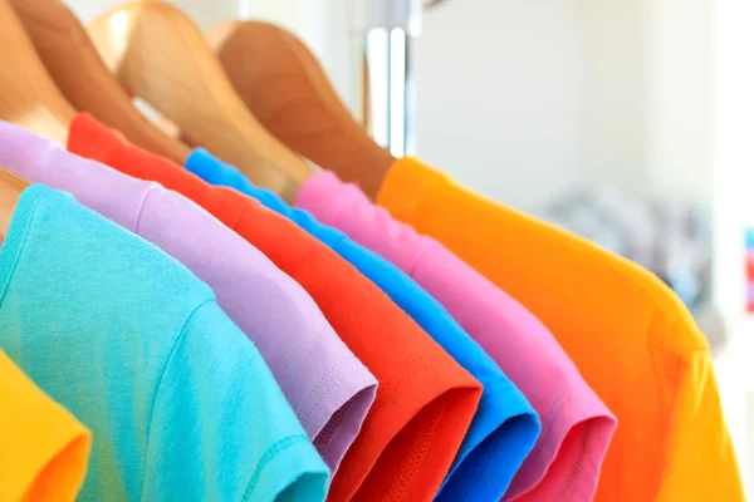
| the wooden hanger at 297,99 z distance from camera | 30.2 inches |
